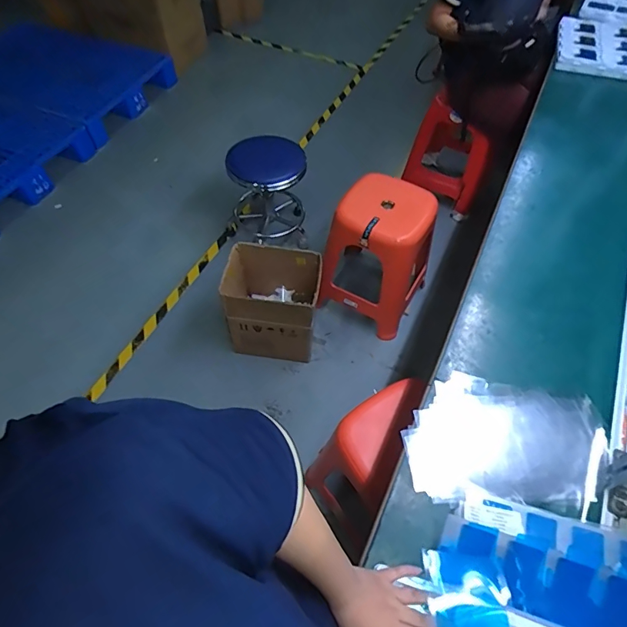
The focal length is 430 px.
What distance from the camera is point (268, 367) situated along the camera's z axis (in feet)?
5.03

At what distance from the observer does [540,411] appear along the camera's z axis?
2.441 feet

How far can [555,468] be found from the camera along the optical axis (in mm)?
678

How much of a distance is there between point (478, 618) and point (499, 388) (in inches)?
14.71

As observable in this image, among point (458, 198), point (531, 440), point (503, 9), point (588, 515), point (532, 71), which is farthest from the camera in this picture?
point (458, 198)

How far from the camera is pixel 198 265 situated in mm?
1804

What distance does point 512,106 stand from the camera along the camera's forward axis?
1607mm

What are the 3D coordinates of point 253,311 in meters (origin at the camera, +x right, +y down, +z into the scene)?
(-0.192, -0.004, 1.369)

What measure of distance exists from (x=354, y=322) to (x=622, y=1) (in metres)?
1.45

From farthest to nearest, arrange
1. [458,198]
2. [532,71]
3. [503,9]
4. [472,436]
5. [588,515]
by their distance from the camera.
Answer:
[458,198] > [532,71] > [503,9] > [472,436] > [588,515]

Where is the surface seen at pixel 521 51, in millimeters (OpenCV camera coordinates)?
(675, -847, 1460)

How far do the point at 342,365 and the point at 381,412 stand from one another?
0.56 meters

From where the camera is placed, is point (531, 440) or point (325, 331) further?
point (325, 331)

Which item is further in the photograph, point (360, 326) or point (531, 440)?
point (360, 326)

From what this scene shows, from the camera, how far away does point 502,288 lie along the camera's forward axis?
1652 mm

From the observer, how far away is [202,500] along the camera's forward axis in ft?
0.63

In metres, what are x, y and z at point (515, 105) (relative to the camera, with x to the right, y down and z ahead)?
(0.722, -0.744, 1.600)

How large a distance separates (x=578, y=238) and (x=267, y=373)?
3.644ft

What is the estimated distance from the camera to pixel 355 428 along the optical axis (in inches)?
38.84

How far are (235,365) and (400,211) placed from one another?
75.6 centimetres

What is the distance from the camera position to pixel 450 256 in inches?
76.14

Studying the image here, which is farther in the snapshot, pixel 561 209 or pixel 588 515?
pixel 561 209

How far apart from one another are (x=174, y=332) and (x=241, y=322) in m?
0.26
